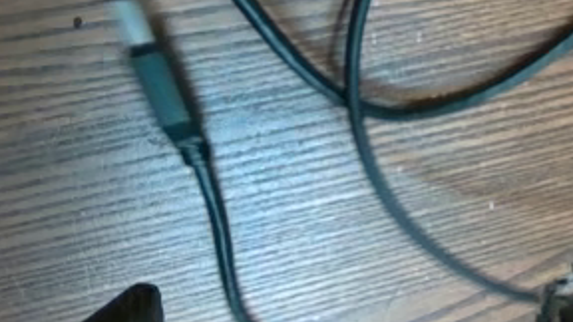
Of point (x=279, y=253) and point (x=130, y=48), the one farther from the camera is point (x=279, y=253).
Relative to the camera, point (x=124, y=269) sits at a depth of 19.5 cm.
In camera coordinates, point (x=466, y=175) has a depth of 20.1 cm.
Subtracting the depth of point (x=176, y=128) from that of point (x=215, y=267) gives 2.9 cm.
